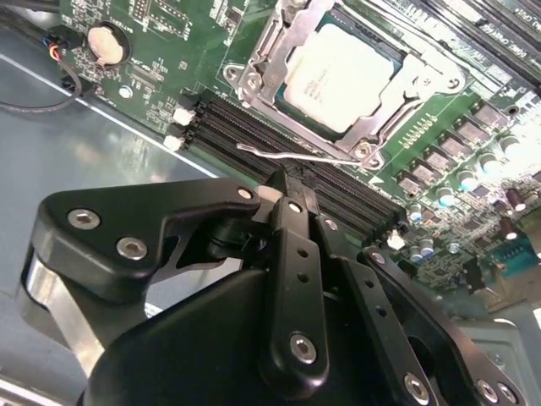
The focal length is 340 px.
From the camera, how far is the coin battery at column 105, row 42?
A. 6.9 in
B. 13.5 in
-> A. 6.9 in
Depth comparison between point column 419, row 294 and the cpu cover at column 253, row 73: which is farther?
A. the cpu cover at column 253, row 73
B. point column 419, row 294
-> A. the cpu cover at column 253, row 73
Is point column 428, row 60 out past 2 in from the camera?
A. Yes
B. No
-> A. Yes
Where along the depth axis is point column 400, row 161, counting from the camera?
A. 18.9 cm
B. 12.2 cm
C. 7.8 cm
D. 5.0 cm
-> A. 18.9 cm
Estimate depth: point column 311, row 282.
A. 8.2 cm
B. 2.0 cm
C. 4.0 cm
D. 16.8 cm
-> A. 8.2 cm
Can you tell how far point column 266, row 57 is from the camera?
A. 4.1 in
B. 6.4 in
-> B. 6.4 in
